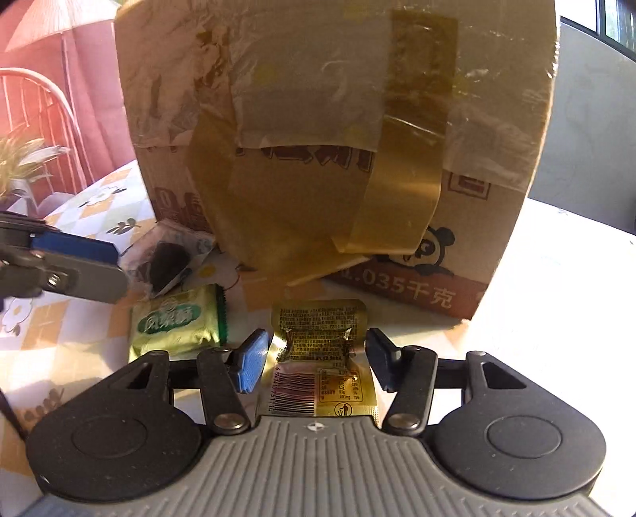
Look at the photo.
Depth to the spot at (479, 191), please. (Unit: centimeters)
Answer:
12.0 cm.
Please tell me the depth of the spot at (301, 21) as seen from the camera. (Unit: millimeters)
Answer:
100 mm.
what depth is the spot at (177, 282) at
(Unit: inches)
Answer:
8.1 in.
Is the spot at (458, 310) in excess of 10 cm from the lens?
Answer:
Yes.
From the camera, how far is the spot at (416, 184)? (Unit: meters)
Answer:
0.107 m.
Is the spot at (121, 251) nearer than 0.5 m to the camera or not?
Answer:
Yes.
